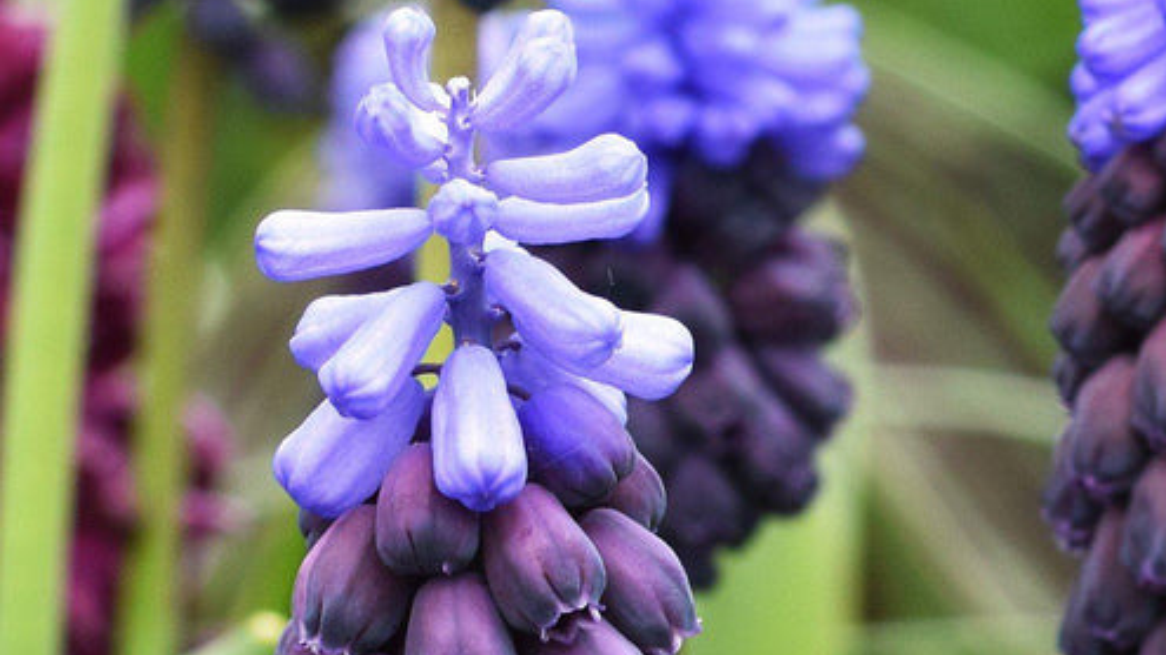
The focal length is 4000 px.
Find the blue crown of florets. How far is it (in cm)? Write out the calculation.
Position in the image: (481, 286)
Edges: (340, 512), (552, 12)
Size in pixels = sqrt((552 - 340)^2 + (512 - 12)^2) = 543 px
Physical size: about 2.2 cm
Depth = focal length * physical size / size in pixels = 4000 * 2.2 / 543 = 16.2 cm
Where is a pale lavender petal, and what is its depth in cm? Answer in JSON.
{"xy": [335, 241], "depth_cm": 16.0}
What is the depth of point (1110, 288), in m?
0.194
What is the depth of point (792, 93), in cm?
21.8
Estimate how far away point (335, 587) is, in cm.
16.3
